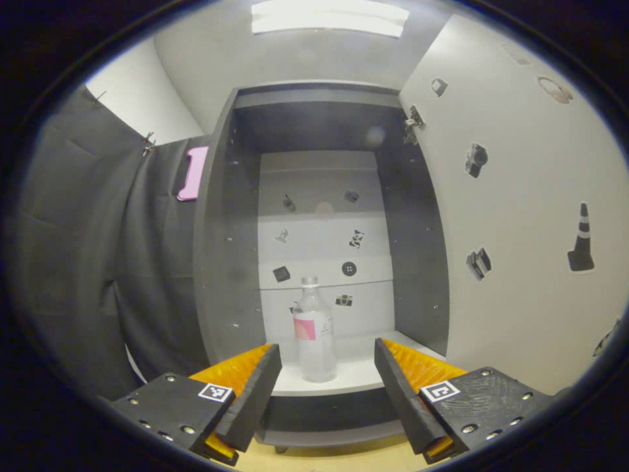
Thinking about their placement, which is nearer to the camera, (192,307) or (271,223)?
(271,223)

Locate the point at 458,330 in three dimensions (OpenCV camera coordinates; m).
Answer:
(0.210, 0.158, 0.226)

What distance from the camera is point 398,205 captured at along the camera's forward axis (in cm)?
48.4

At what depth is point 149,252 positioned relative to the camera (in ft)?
2.342

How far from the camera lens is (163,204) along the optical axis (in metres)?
0.789

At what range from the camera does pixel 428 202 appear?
344mm

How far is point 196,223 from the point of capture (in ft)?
0.822

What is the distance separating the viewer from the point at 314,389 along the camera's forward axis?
0.254 meters

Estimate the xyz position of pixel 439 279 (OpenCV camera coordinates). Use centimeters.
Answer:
(22.2, 8.9, 32.0)

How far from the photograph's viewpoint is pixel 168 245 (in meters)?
0.740

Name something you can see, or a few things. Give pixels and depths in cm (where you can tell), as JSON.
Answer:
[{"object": "clear bottle", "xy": [315, 331]}, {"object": "hinge", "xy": [414, 123], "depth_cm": 30.4}, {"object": "pale back panel", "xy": [318, 223], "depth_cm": 58.3}, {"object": "cabinet door", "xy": [525, 216]}, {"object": "white bottom shelf", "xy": [361, 377], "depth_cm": 28.1}, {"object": "traffic cone", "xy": [581, 239]}]

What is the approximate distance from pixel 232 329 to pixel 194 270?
13.9 cm

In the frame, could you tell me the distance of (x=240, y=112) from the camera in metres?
0.354

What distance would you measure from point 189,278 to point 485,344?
2.959 feet

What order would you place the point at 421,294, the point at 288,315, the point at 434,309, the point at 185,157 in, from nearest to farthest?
the point at 434,309
the point at 421,294
the point at 288,315
the point at 185,157

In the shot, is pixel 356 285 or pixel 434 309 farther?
pixel 356 285

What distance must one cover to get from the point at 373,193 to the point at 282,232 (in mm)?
300

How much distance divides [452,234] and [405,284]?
0.247 meters
